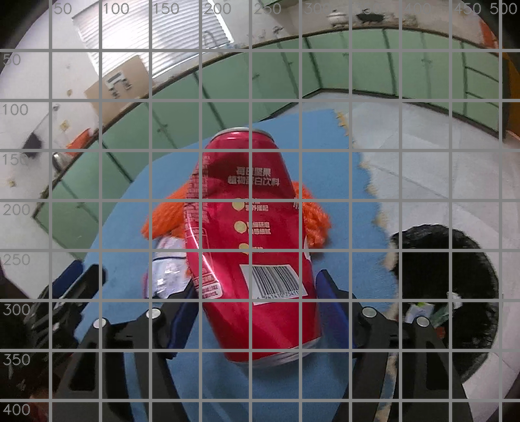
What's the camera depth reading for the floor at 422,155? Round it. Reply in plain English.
Estimated at 78 cm.

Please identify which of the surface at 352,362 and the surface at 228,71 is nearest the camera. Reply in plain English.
The surface at 352,362 is in front.

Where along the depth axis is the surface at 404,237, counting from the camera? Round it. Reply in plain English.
Maybe 31 cm.

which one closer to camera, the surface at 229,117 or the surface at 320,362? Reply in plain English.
The surface at 320,362, I think.

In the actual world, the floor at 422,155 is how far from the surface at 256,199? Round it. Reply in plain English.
That's roughly 117 cm.

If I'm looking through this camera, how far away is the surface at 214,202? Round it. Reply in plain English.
Somewhere near 10 cm.

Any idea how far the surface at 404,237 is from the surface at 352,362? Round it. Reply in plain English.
32 cm or so.

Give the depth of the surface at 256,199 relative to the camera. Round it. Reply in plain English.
Estimated at 11 cm.

